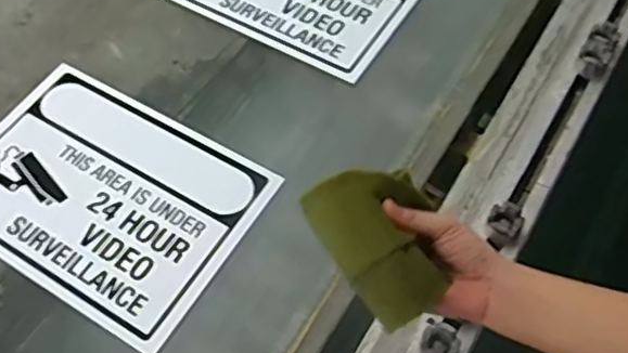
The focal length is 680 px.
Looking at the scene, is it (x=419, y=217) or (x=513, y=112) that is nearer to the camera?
(x=419, y=217)

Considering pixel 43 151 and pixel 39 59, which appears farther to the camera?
pixel 39 59

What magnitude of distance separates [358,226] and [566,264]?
5.407ft

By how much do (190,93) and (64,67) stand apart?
0.572 feet

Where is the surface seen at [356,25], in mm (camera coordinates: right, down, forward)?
(58, -209, 934)

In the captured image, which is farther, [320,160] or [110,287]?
[320,160]

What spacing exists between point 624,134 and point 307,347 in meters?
1.56

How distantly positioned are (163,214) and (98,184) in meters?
0.09

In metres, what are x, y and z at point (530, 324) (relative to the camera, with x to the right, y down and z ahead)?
(0.155, 0.106, 0.488)

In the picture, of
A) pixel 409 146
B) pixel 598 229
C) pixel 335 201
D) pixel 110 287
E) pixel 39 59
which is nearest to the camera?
pixel 335 201

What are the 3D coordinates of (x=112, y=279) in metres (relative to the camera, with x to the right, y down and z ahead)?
(-0.222, 0.114, 0.738)

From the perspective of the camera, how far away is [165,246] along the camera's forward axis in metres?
0.76

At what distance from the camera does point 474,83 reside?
0.87m

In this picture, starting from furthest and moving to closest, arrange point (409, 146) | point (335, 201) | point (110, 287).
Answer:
1. point (409, 146)
2. point (110, 287)
3. point (335, 201)

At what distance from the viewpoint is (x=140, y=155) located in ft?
2.70

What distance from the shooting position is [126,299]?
28.55 inches

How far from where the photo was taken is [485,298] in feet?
1.62

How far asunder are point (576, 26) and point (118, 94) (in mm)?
618

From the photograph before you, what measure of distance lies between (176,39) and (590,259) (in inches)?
58.32

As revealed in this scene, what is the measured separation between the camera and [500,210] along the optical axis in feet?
2.36

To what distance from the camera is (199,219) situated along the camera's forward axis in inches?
30.53

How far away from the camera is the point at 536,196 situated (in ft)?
2.44

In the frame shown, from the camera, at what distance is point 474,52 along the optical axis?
3.030 feet
